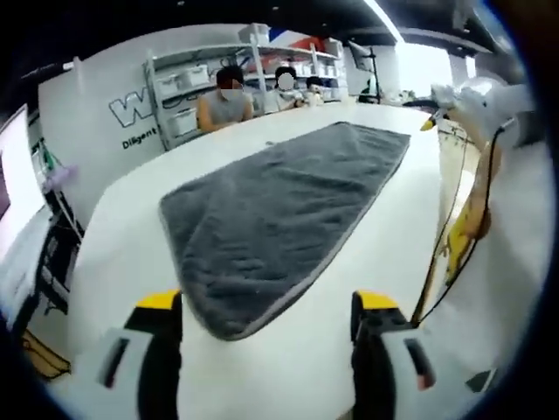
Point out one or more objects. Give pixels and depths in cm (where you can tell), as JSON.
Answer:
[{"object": "grey towel", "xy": [271, 206], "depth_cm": 25.0}, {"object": "table", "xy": [113, 227]}]

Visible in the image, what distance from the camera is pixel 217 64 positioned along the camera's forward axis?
2.072 m

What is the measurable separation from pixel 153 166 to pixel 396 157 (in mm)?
960

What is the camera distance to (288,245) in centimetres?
19.0

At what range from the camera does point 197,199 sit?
29.6cm

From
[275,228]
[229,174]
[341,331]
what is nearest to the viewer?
[341,331]

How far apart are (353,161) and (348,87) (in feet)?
18.301

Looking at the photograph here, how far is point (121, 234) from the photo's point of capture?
0.289 m

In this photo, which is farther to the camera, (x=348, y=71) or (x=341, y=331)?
(x=348, y=71)

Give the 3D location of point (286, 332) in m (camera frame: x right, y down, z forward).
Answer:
(0.008, 0.094, 0.120)

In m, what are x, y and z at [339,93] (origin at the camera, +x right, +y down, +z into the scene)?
(1.699, -3.113, 3.953)

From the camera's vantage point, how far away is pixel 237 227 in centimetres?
22.3

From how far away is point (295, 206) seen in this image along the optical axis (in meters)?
0.241

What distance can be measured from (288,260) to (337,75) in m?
5.340

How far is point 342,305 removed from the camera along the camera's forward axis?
12.8 cm

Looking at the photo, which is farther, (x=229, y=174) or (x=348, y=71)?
(x=348, y=71)

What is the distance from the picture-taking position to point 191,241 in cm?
20.7

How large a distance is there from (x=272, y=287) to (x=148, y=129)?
2.688 meters
